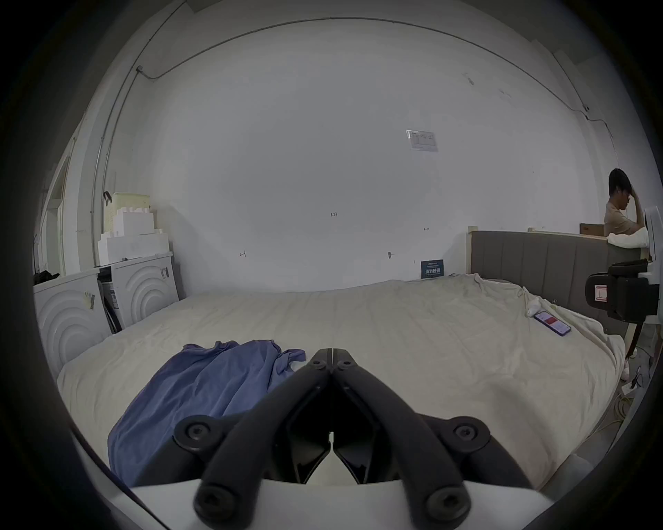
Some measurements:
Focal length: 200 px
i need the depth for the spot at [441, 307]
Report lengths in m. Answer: 0.72 meters
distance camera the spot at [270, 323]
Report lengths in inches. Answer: 29 inches
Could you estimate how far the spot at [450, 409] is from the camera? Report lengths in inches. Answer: 11 inches
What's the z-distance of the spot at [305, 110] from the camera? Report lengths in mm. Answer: 1080 millimeters
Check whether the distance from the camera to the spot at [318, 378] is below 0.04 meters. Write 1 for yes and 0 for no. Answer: 0
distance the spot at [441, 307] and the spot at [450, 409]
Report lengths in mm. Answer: 511 millimeters
